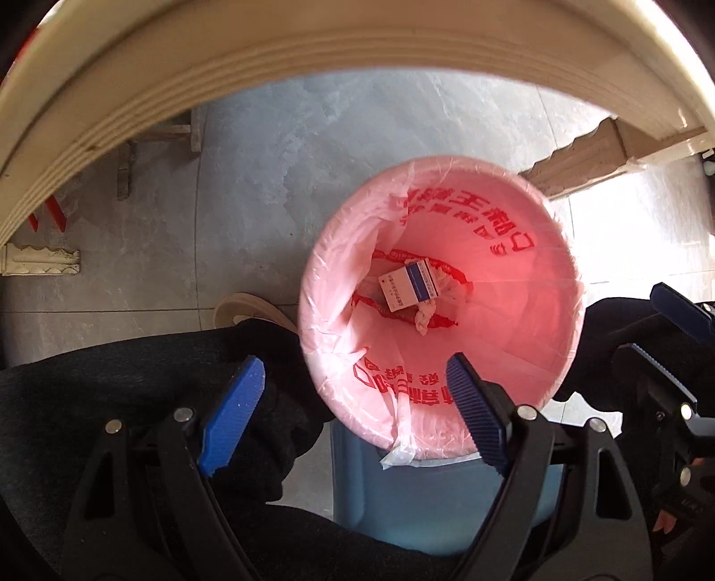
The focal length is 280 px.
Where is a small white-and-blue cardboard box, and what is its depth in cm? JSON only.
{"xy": [409, 286], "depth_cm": 42.1}
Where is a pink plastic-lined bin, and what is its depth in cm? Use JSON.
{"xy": [440, 309], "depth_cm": 46.0}
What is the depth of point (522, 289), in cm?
27.9
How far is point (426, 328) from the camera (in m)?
0.44
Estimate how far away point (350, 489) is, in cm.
25.7
